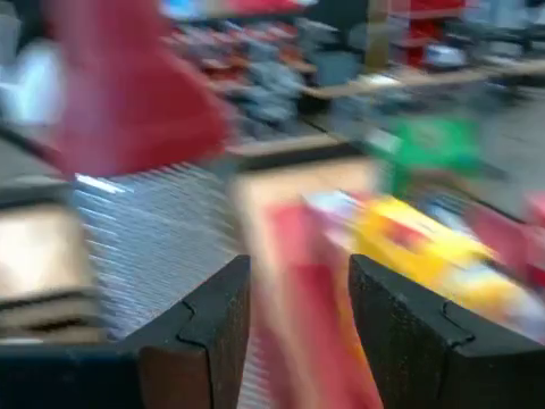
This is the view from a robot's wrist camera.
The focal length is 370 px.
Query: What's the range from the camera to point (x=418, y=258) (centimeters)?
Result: Estimated at 16.6 centimeters.
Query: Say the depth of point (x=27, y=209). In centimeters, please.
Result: Close to 60.2 centimeters.
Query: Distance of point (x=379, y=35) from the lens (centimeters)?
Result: The camera is 294.9 centimeters from point (x=379, y=35).
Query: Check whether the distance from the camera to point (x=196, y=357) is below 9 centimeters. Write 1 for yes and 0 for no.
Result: 1
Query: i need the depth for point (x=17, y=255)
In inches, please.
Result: Estimated at 17.8 inches.
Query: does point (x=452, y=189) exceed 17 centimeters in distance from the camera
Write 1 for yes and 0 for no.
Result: 1
